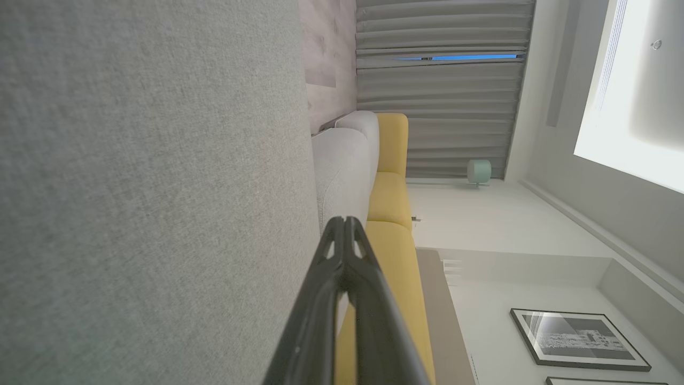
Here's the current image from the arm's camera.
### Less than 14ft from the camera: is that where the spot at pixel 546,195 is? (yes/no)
Yes.

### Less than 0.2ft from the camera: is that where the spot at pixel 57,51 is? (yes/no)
No.

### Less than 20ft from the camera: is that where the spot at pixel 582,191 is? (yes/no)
Yes.

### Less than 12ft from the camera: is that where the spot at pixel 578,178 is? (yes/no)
Yes.

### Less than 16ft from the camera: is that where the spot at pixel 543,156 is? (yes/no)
Yes.

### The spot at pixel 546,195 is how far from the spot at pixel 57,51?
9.9ft.

